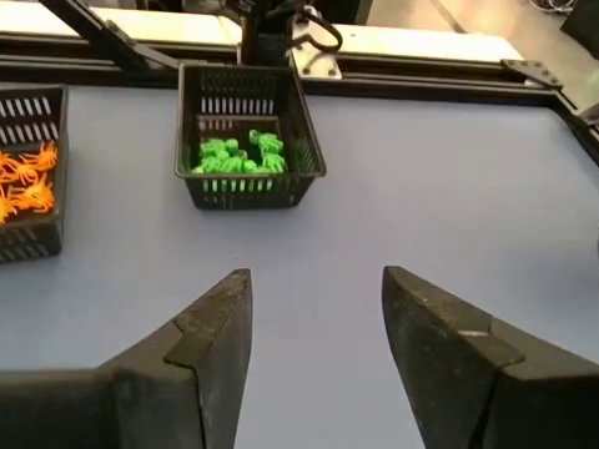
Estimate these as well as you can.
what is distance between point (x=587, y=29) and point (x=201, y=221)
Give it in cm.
369.2
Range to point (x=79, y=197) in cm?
32.2
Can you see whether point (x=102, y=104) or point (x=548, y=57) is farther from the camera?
point (x=548, y=57)
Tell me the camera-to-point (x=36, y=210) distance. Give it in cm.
30.1
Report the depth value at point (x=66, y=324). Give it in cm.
25.4
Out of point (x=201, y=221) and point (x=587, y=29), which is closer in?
point (x=201, y=221)
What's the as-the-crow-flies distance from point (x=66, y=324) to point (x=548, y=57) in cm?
327.2
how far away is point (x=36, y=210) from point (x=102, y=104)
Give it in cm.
15.2
